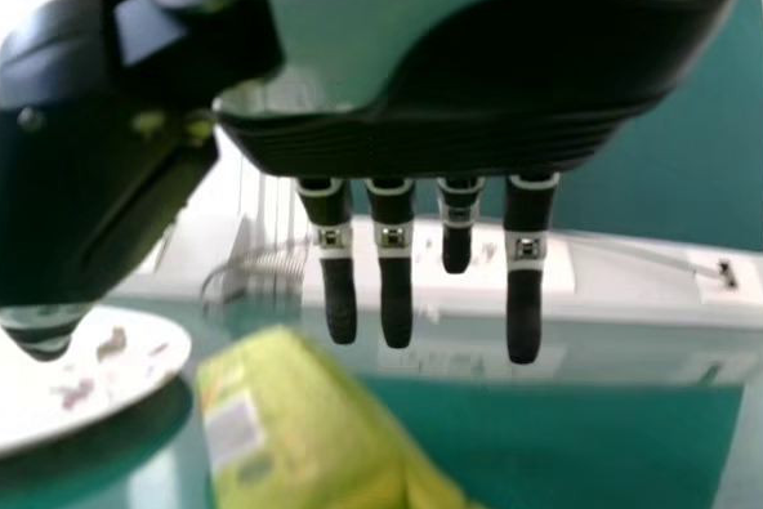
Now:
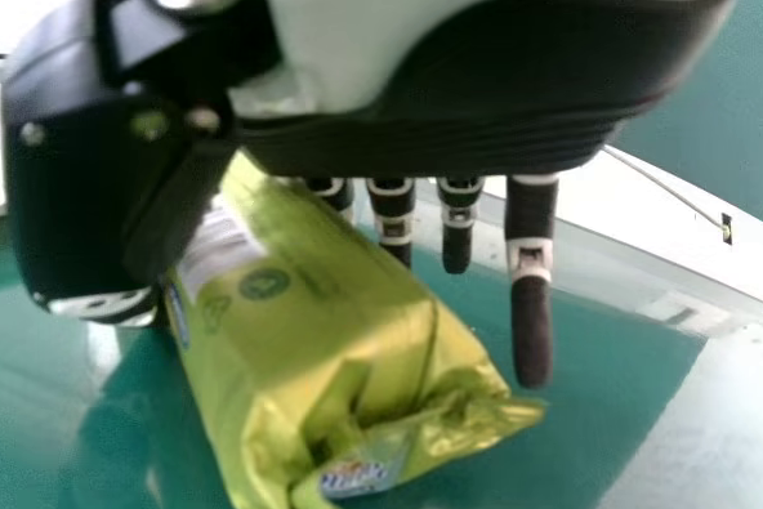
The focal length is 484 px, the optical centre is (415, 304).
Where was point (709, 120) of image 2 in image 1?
[726, 201]
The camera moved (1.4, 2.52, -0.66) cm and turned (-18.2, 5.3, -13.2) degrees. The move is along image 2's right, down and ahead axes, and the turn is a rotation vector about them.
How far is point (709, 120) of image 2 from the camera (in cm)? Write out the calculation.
Same point in image 1: (726, 201)
Lens distortion: too large to triangulate
Depth ~ 57.2 cm
